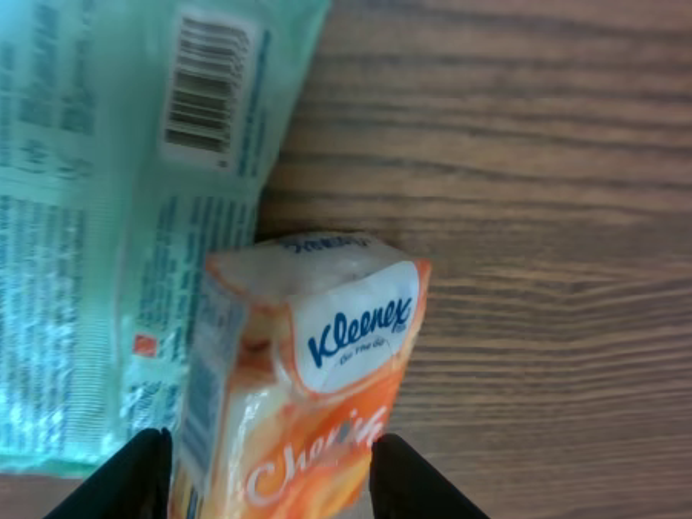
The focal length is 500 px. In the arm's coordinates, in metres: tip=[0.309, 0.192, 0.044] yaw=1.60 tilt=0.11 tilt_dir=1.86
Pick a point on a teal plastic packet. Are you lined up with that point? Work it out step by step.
Teal plastic packet: pixel (97, 108)
Going straight down, the gripper lands at: (271, 442)
Gap right in the image ~ -0.031 m
Gap up in the image ~ 0.061 m
Image right, in the arm's axes = (cos(yaw), sin(yaw)) = (cos(1.60), sin(1.60)) = (-0.029, 1.000)
Image up, in the arm's axes = (-sin(yaw), cos(yaw)) = (-1.000, -0.029)
Move = gap right * image right + gap up * image up = -0.031 * (-0.029, 1.000) + 0.061 * (-1.000, -0.029) = (-0.060, -0.033) m
New position = tip + move = (0.309, 0.192) + (-0.060, -0.033) = (0.249, 0.159) m
Length of the move = sqrt((-0.060)**2 + (-0.033)**2) = 0.068 m
Lined up (within 0.02 m)? 0.068 >= 0.02, so no
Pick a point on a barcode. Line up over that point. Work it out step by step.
Barcode: pixel (206, 94)
Going straight down, the gripper lands at: (271, 442)
Gap right in the image ~ -0.010 m
Gap up in the image ~ 0.063 m
Image right, in the arm's axes = (cos(yaw), sin(yaw)) = (cos(1.60), sin(1.60)) = (-0.029, 1.000)
Image up, in the arm's axes = (-sin(yaw), cos(yaw)) = (-1.000, -0.029)
Move = gap right * image right + gap up * image up = -0.010 * (-0.029, 1.000) + 0.063 * (-1.000, -0.029) = (-0.063, -0.012) m
New position = tip + move = (0.309, 0.192) + (-0.063, -0.012) = (0.246, 0.180) m
Length of the move = sqrt((-0.063)**2 + (-0.012)**2) = 0.064 m
Already lined up (within 0.02 m)? 0.064 >= 0.02, so no
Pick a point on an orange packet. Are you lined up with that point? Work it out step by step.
Orange packet: pixel (312, 304)
Going straight down, the gripper lands at: (271, 442)
Gap right in the image ~ 0.008 m
Gap up in the image ~ 0.028 m
Image right, in the arm's axes = (cos(yaw), sin(yaw)) = (cos(1.60), sin(1.60)) = (-0.029, 1.000)
Image up, in the arm's axes = (-sin(yaw), cos(yaw)) = (-1.000, -0.029)
Move = gap right * image right + gap up * image up = 0.008 * (-0.029, 1.000) + 0.028 * (-1.000, -0.029) = (-0.028, 0.007) m
New position = tip + move = (0.309, 0.192) + (-0.028, 0.007) = (0.281, 0.199) m
Length of the move = sqrt((-0.028)**2 + 0.007**2) = 0.029 m
Lined up (within 0.02 m)? 0.029 >= 0.02, so no
